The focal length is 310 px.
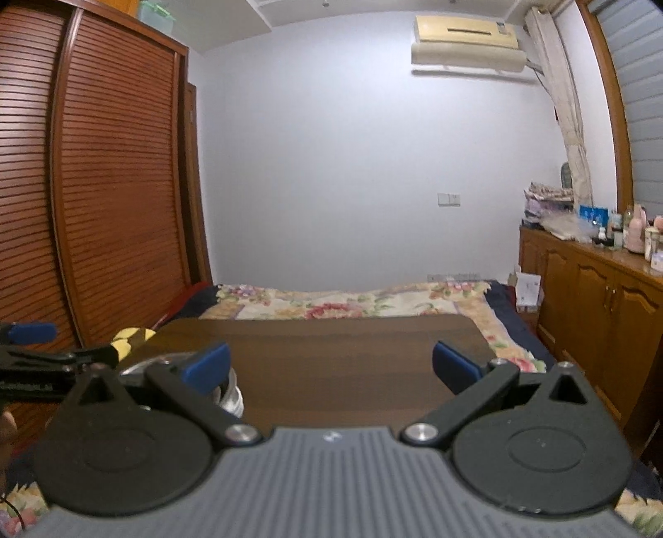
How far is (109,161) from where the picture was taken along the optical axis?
0.854 meters

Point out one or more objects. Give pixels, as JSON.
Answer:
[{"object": "bowls", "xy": [232, 397]}]

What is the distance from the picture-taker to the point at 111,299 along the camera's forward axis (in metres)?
0.903

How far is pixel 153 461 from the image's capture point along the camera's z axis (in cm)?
4.2

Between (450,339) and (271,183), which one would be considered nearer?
(450,339)

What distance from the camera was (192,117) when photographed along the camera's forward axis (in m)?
2.074

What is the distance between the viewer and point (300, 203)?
2.229m

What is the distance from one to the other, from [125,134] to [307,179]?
141.7 cm

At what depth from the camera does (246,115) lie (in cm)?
210.5

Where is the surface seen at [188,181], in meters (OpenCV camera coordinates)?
(-0.719, -0.448, 1.348)

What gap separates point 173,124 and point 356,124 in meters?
1.292

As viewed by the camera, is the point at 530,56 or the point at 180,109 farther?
the point at 530,56

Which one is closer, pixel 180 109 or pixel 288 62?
pixel 180 109

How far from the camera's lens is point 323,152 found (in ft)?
6.912

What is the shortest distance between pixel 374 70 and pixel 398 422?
2298 millimetres

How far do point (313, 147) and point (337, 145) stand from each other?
0.174 meters

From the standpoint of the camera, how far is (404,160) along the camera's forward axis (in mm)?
2042

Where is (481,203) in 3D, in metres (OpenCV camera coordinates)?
(1.079, -0.504, 2.026)
